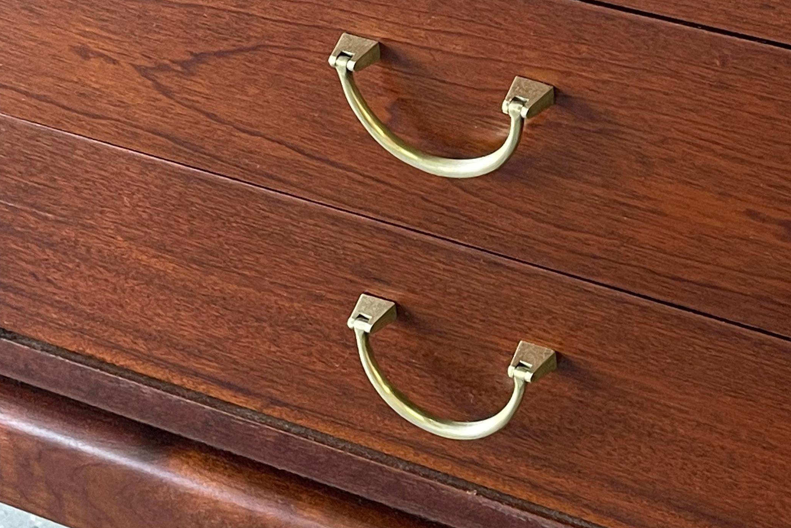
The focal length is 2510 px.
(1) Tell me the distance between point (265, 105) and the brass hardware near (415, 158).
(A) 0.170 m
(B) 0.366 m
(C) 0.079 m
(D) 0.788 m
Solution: C
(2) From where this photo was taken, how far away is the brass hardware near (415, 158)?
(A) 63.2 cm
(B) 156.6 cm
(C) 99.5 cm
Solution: C
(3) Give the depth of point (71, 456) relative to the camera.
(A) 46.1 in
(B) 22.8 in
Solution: A
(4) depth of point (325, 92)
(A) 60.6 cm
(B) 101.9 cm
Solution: B
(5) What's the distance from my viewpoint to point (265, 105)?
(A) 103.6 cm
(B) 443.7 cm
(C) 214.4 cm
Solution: A
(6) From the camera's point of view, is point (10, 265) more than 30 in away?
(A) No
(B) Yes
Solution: B
